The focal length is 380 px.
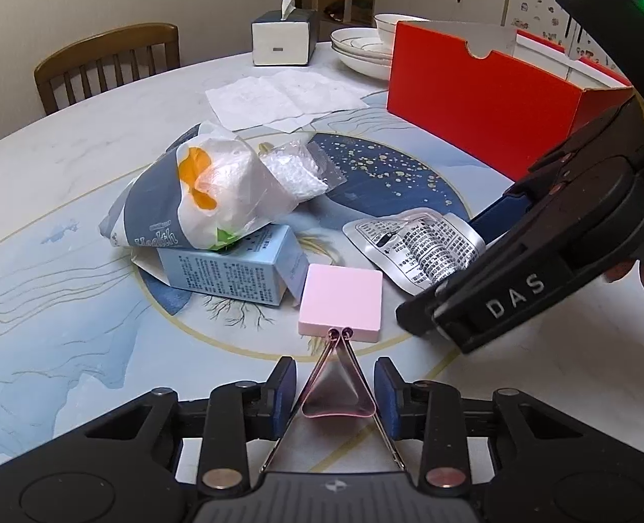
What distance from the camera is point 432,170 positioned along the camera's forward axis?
31.8 cm

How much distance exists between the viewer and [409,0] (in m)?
1.994

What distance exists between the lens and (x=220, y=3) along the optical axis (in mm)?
1023

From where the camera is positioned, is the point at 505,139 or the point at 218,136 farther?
the point at 505,139

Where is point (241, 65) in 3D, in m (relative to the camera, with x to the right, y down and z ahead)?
(-0.128, -0.309, 0.534)

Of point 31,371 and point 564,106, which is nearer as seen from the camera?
point 31,371

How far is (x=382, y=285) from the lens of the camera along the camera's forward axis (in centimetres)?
22.0

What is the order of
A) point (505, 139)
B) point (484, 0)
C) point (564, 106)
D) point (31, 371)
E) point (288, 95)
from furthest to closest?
point (484, 0)
point (288, 95)
point (505, 139)
point (564, 106)
point (31, 371)

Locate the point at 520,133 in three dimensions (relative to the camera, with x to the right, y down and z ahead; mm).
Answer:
(171, -113, 286)

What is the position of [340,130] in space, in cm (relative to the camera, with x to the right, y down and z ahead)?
(1.7, -13.1, 36.5)

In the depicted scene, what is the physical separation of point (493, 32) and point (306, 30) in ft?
0.879

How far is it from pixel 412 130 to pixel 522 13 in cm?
188.5

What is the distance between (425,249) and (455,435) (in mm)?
154

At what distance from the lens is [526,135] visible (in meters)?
0.282

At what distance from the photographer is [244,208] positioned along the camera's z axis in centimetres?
17.7

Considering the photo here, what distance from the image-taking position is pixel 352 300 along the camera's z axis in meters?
0.197

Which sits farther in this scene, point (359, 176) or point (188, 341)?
point (359, 176)

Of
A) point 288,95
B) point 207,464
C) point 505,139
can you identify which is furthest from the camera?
point 288,95

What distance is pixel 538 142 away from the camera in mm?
274

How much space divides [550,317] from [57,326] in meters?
0.305

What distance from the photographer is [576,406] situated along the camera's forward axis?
0.528 ft

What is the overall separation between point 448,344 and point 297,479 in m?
0.150

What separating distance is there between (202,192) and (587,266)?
6.32 inches
